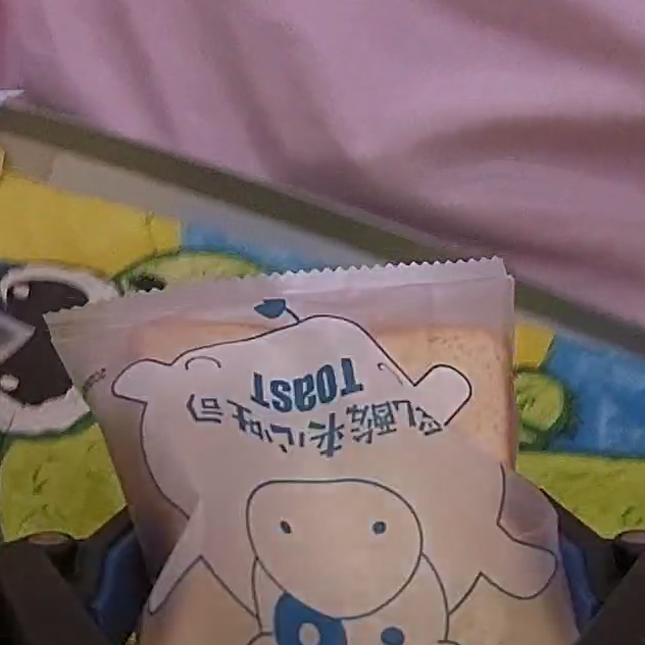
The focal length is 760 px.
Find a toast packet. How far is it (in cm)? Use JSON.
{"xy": [344, 535], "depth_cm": 10.5}
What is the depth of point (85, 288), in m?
0.265
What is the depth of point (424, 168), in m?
0.284
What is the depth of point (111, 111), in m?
0.306
